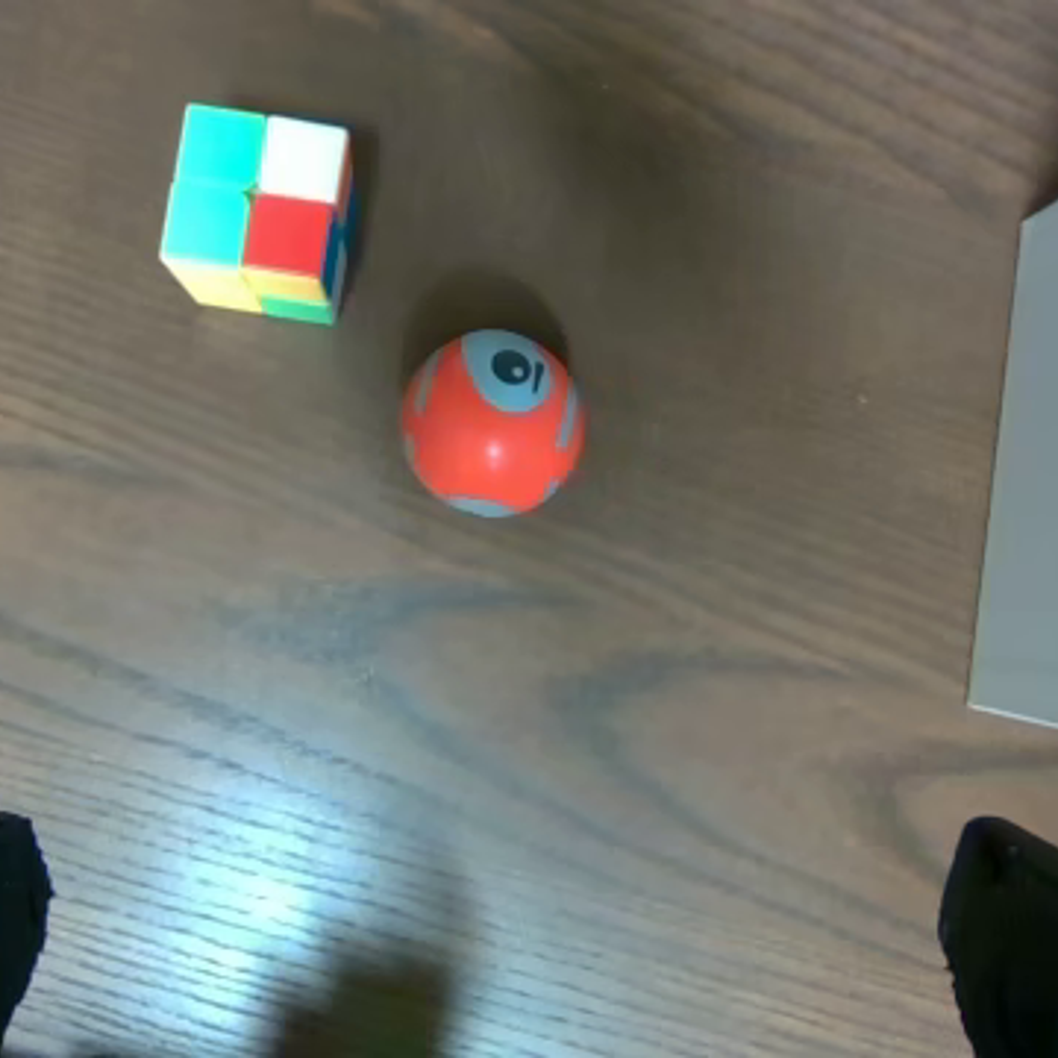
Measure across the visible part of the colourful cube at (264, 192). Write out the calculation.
Actual size ≈ 6.0 cm
Edge pixels: (244, 308), (277, 120)
Size in the image = √((277 - 244)² + (308 - 120)²) = 191 px
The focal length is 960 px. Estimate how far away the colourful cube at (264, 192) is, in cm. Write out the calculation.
Distance from the camera = focal length · actual size / size in the image = 960 · 6.0 / 191 = 30.2 cm
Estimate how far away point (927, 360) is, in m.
0.352
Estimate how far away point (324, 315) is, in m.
0.326
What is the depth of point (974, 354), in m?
0.354
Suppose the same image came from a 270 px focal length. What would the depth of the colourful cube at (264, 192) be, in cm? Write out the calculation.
Distance from the camera = focal length · actual size / size in the image = 270 · 6.0 / 191 = 8.5 cm
